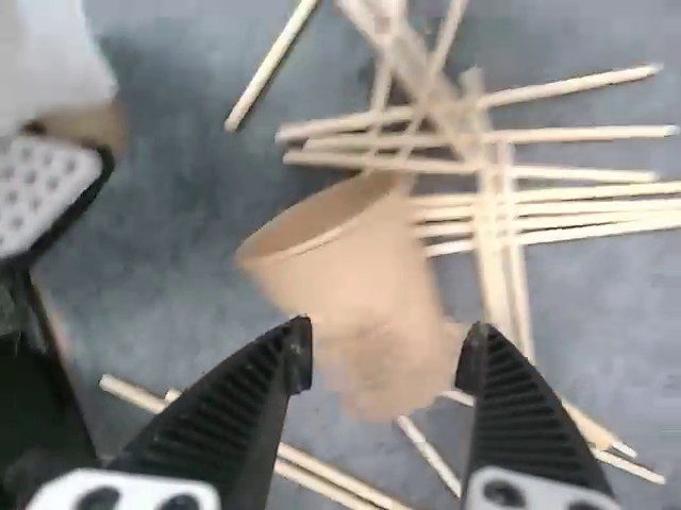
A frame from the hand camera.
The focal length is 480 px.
Seen from the camera, pixel (216, 384) lies at a depth of 101 mm.
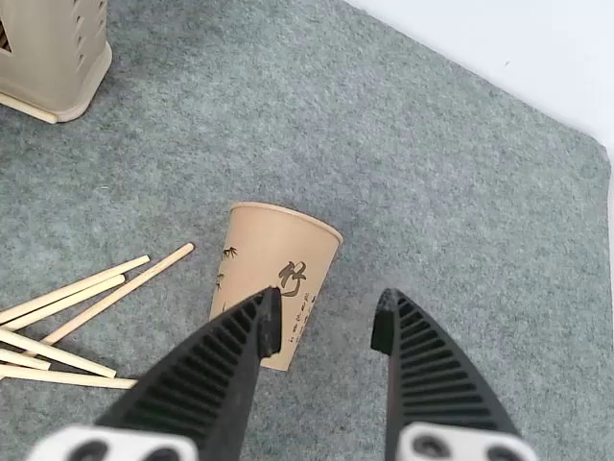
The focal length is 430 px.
Seen from the camera, pixel (21, 197) lies at a depth of 256 mm.
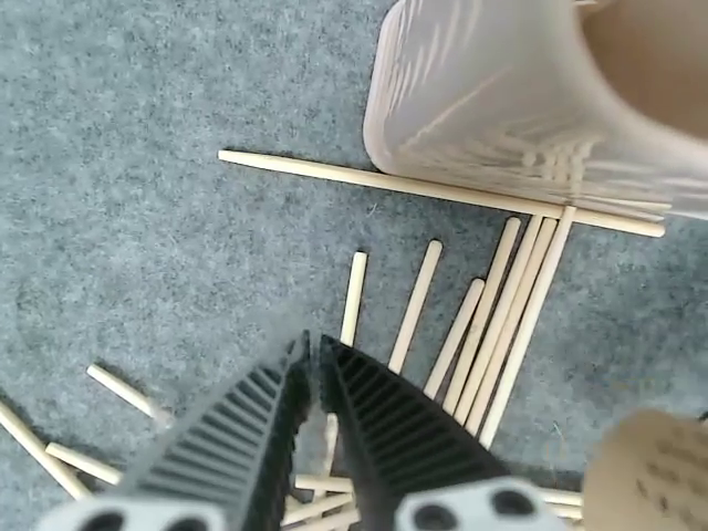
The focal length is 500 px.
Seen from the camera, pixel (454, 217) lies at a depth of 215 mm.
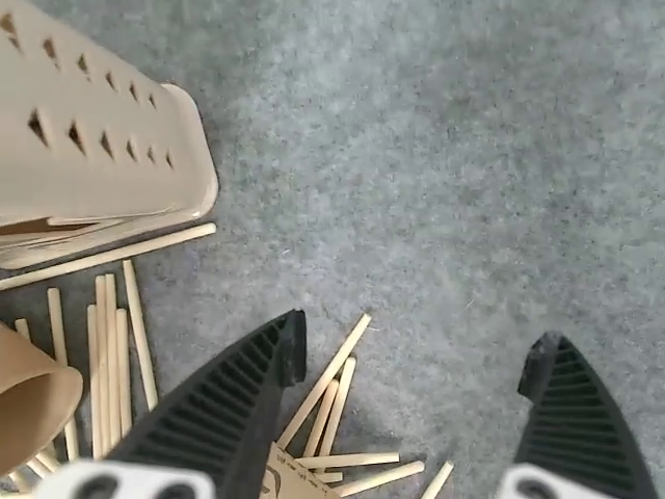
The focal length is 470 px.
Seen from the camera, pixel (366, 94) lies at a depth of 240 mm.
